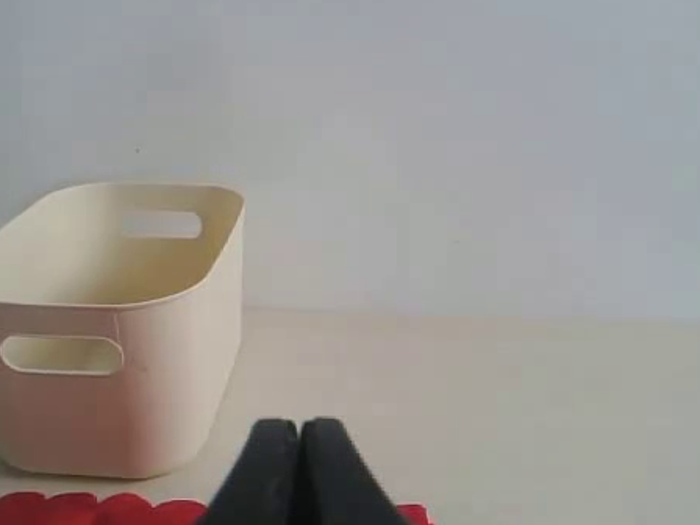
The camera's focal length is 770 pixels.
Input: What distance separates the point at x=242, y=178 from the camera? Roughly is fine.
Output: about 71 centimetres
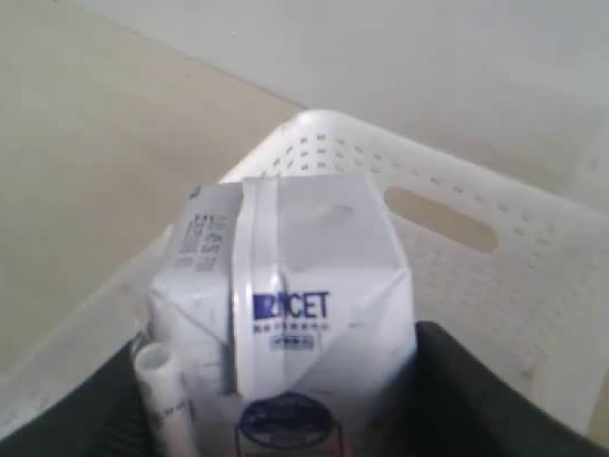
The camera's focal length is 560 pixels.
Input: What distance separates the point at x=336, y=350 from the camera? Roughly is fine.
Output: about 9 centimetres
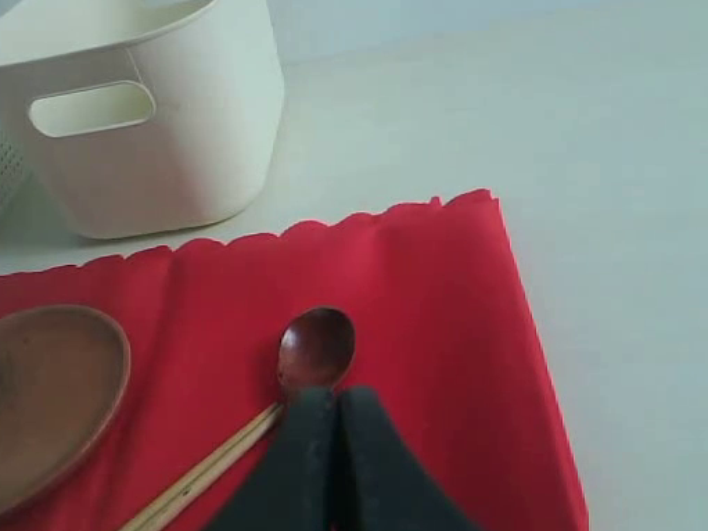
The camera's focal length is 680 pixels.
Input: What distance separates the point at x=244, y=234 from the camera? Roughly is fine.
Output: about 46 centimetres
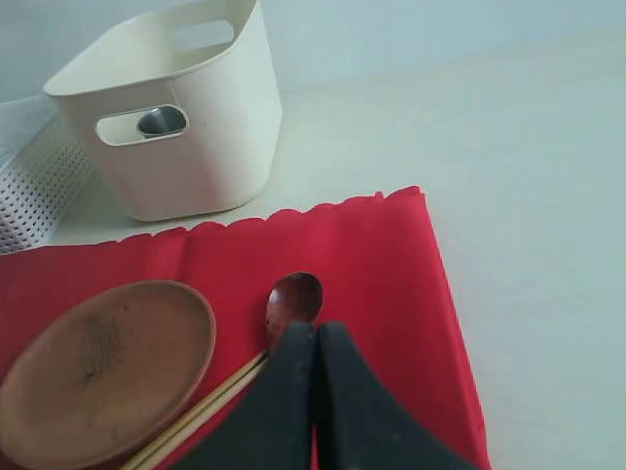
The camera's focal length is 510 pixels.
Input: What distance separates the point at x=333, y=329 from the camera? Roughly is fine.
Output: about 11 centimetres
